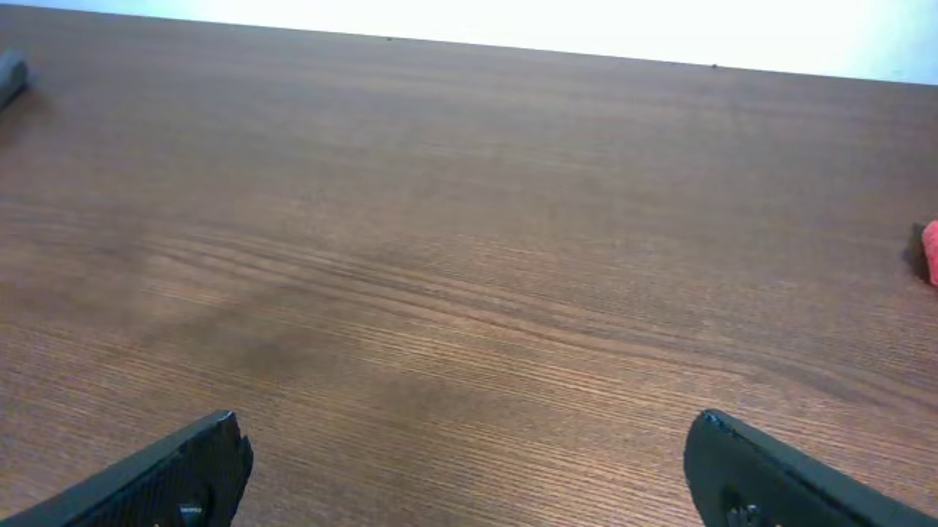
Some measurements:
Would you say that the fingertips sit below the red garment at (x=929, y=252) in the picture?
Yes.
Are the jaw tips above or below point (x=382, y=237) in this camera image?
Below.
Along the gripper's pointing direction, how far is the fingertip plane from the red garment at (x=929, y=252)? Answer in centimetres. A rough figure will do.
21 centimeters.
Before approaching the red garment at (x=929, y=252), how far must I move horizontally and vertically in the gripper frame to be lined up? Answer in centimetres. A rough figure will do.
30 centimeters to the right, 5 centimeters down.
